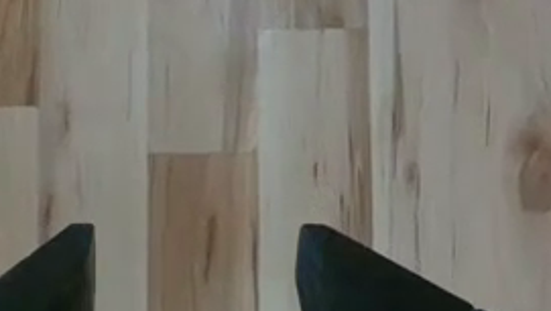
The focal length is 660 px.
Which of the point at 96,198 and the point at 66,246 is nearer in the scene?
the point at 66,246

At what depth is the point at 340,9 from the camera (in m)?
0.275

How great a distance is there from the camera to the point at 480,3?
0.928 ft

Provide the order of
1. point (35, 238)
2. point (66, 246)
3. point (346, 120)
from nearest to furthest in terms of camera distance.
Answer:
point (66, 246), point (35, 238), point (346, 120)

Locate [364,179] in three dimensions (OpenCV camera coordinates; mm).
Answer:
(33, 9, 270)

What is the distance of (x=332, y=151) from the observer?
269 mm

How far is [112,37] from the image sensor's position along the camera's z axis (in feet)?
0.854

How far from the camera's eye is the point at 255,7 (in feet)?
0.885

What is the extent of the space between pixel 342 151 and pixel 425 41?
0.056 meters

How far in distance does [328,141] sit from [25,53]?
12.7 cm

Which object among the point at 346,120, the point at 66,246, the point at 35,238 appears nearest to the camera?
the point at 66,246

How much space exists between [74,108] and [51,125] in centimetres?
1.1

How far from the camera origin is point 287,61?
270mm

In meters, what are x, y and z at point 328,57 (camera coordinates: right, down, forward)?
(0.020, -0.039, 0.272)

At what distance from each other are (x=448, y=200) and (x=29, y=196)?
16.5 centimetres

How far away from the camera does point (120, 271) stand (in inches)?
9.95

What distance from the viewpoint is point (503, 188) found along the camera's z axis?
278mm

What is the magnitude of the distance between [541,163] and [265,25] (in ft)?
0.397

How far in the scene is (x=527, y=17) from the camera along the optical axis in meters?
0.285

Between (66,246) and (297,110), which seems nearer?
(66,246)

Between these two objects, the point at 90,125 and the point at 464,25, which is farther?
the point at 464,25

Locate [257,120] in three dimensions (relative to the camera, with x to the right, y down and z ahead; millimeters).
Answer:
(-8, -14, 266)

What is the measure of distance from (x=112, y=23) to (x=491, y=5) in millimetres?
152
